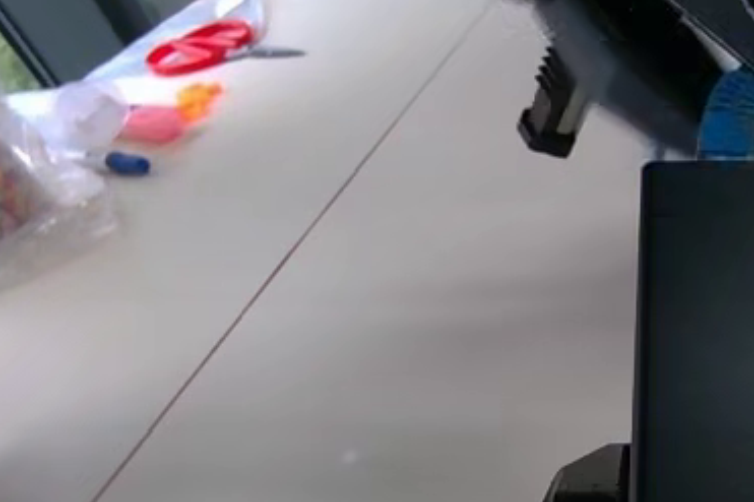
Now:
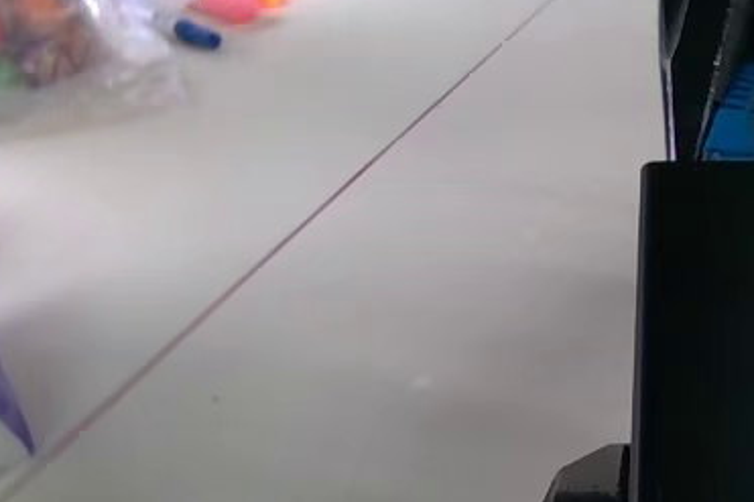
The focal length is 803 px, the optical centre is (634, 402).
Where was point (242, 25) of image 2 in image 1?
[169, 144]
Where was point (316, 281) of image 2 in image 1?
[247, 378]
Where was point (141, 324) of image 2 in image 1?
[92, 454]
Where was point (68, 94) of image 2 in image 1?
[13, 248]
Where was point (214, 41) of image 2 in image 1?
[144, 166]
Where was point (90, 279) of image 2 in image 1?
[44, 420]
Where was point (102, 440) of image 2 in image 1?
out of view
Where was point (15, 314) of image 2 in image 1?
out of view
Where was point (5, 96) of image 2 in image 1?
out of view
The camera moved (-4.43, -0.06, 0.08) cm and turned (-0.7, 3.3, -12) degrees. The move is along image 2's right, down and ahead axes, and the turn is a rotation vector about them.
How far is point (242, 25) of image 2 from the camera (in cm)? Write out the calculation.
Match in image 1: (169, 144)
Lens distortion: too large to triangulate
Depth ≈ 49.4 cm
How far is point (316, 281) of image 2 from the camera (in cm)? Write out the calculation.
Match in image 1: (247, 378)
Lens distortion: small
Without the rotation = (247, 378) rotated by (0.7, -3.3, 12) degrees = (203, 280)
Parallax in x = 203 - 316 = -113 px
Pixels from centre = 203 - 634 = -431 px
Depth = (focal length · move right - pixels from centre · move ahead) / parallax = (803 · (-4.43) - (-431) · 0.08) / (-113) = (-3557.29 - (-34.48)) / (-113) = -3522.81 / (-113) = 31.2 cm
